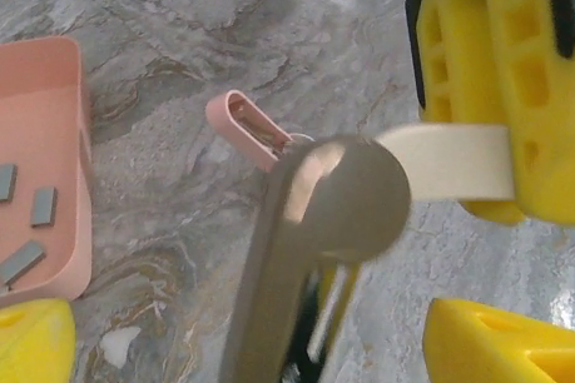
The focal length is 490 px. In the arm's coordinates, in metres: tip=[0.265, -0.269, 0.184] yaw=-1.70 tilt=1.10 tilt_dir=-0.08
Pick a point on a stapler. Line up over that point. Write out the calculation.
Stapler: pixel (318, 205)
Spot straight below the gripper: (248, 327)
Gap right in the image ≈ 0.015 m
Gap up in the image ≈ 0.018 m
Image right, in the arm's axes = (cos(yaw), sin(yaw)) = (cos(-1.70), sin(-1.70)) = (-0.129, -0.992)
Image up, in the arm's axes = (-sin(yaw), cos(yaw)) = (0.992, -0.129)
Move = gap right × image right + gap up × image up = 0.015 × (-0.129, -0.992) + 0.018 × (0.992, -0.129) = (0.016, -0.017) m
New position = tip + move = (0.265, -0.269) + (0.016, -0.017) = (0.281, -0.286) m
Distance to move = √(0.016² + (-0.017)²) = 0.023 m
Lined up to begin with (within 0.02 m)? 0.023 ≥ 0.02, so no
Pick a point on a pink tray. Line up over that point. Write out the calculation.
Pink tray: pixel (84, 154)
Spot straight below the gripper: (248, 327)
Gap right in the image ≈ -0.112 m
Gap up in the image ≈ 0.145 m
Image right, in the arm's axes = (cos(yaw), sin(yaw)) = (cos(-1.70), sin(-1.70)) = (-0.129, -0.992)
Image up, in the arm's axes = (-sin(yaw), cos(yaw)) = (0.992, -0.129)
Move = gap right × image right + gap up × image up = -0.112 × (-0.129, -0.992) + 0.145 × (0.992, -0.129) = (0.158, 0.092) m
New position = tip + move = (0.265, -0.269) + (0.158, 0.092) = (0.423, -0.177) m
Distance to move = √(0.158² + 0.092²) = 0.183 m
Lined up to begin with (within 0.02 m)? 0.183 ≥ 0.02, so no
